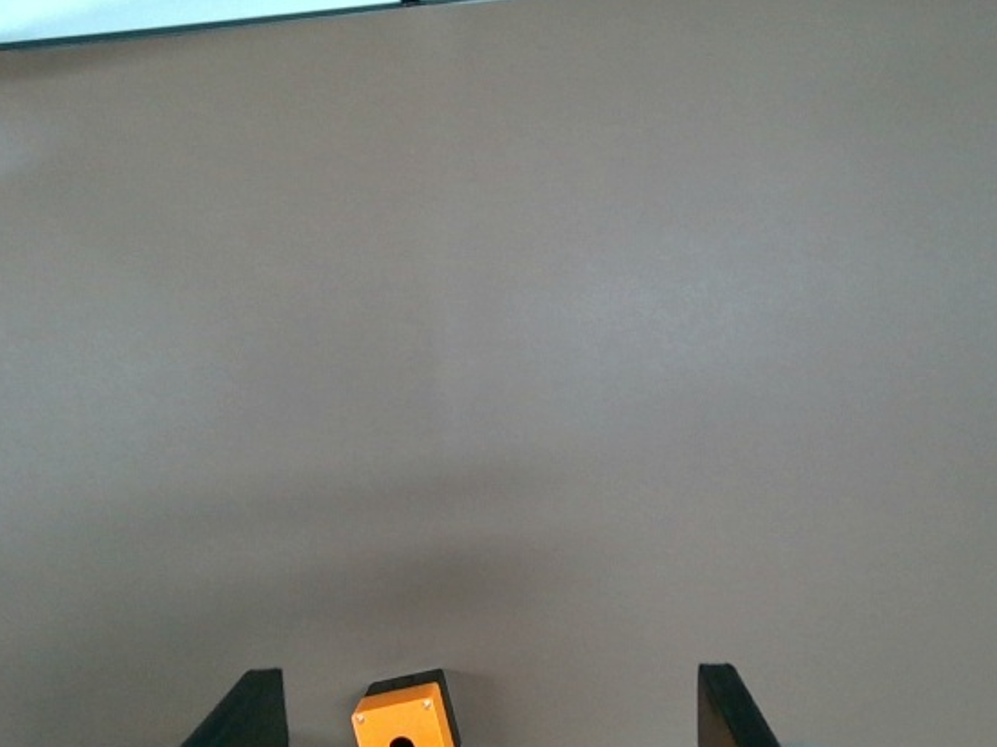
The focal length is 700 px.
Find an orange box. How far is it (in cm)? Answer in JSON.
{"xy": [403, 718], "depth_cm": 59.3}
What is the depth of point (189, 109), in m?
0.625
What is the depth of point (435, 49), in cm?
61.5
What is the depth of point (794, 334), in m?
0.625
